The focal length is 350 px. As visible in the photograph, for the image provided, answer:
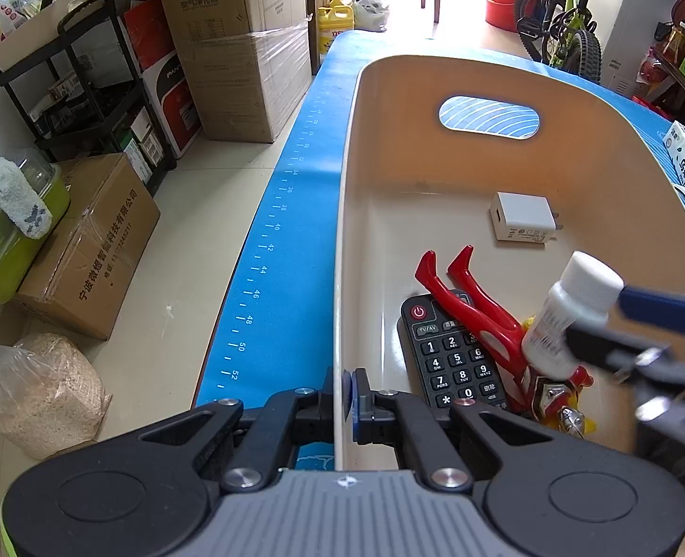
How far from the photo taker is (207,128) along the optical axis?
38.49 inches

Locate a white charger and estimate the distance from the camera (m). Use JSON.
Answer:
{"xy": [524, 217], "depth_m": 0.242}

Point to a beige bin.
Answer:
(347, 247)

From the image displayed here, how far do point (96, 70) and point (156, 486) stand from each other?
1067 mm

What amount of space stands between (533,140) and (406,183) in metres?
0.110

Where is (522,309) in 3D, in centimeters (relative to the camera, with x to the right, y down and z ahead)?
(12.9, 2.1, 22.9)

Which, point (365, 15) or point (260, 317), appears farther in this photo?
point (365, 15)

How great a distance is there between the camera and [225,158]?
0.965 meters

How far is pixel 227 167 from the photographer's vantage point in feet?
3.102

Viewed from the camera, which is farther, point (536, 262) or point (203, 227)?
point (203, 227)

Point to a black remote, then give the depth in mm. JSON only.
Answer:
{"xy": [446, 356], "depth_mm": 196}

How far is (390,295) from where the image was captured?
0.236 m

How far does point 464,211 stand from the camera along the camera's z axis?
0.883 ft

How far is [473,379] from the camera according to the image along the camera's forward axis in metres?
0.188

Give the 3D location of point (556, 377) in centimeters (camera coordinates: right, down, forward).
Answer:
(10.9, 4.9, 15.0)

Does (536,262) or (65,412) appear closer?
(536,262)

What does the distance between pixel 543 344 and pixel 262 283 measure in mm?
181

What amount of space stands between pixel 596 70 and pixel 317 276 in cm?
69.3

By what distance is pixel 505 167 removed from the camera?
0.254m

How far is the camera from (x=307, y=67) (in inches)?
41.79

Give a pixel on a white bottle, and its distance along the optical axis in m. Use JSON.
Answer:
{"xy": [569, 313], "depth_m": 0.133}
